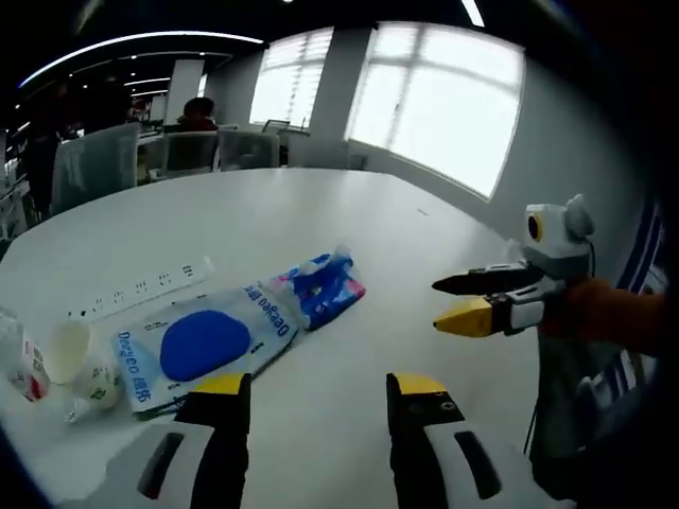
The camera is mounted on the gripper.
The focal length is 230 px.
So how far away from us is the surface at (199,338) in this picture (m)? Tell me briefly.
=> The camera is 0.216 m from the surface at (199,338).
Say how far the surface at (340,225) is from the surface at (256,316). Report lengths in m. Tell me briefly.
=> Around 0.329 m, point to point.
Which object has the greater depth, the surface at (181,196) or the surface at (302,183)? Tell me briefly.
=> The farther one is the surface at (302,183).
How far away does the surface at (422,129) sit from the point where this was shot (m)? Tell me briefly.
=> Estimated at 1.893 m.
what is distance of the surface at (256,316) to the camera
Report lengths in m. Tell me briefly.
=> The depth is 0.268 m.
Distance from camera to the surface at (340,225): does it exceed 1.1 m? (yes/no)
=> No
